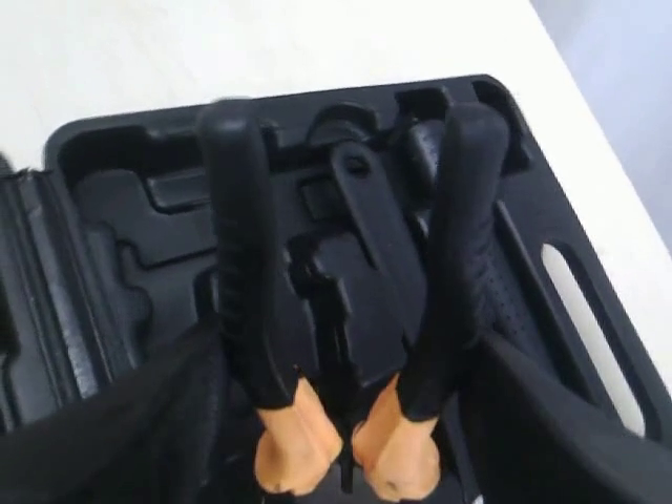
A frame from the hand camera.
> Estimate depth: the spot at pixel [37, 68]. Tell me briefly.
The spot at pixel [37, 68] is at a depth of 7.1 inches.
> Estimate depth: the spot at pixel [48, 226]. Tell me briefly.
The spot at pixel [48, 226] is at a depth of 5.3 inches.
> Estimate depth: the spot at pixel [101, 82]. Tell me briefly.
The spot at pixel [101, 82] is at a depth of 7.5 inches.
> Estimate depth: the spot at pixel [195, 453]. Tell me briefly.
The spot at pixel [195, 453] is at a depth of 3.9 inches.
> Estimate depth: the spot at pixel [93, 328]. Tell me briefly.
The spot at pixel [93, 328] is at a depth of 5.2 inches.
> Estimate depth: the spot at pixel [39, 293]. Tell me briefly.
The spot at pixel [39, 293] is at a depth of 5.0 inches.
